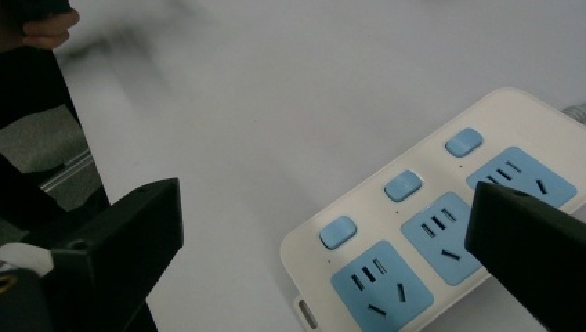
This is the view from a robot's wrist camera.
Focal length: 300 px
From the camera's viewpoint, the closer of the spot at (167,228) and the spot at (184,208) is the spot at (167,228).
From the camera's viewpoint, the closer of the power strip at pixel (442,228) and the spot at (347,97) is the power strip at pixel (442,228).
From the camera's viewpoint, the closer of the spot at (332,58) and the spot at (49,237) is the spot at (332,58).
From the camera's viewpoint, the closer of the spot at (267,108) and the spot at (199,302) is the spot at (199,302).
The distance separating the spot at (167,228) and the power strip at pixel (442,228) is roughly 122 mm.
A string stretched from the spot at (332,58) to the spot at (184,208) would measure 172 mm.
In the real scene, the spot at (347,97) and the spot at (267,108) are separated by 65 mm, point to point.
